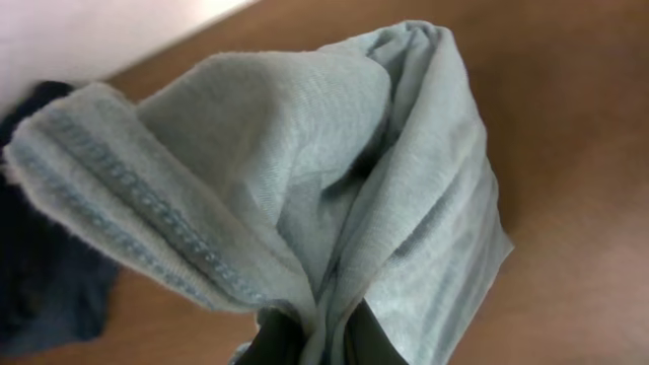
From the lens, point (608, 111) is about 23.1 cm away.
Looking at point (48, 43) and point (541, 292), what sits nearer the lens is point (541, 292).
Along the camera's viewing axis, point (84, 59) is 33.4 cm out.
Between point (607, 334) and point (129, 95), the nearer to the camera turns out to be point (607, 334).
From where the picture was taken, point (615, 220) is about 22.4 cm away.
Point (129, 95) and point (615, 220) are 44.9 cm apart.
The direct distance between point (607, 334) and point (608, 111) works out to 15.3 cm.
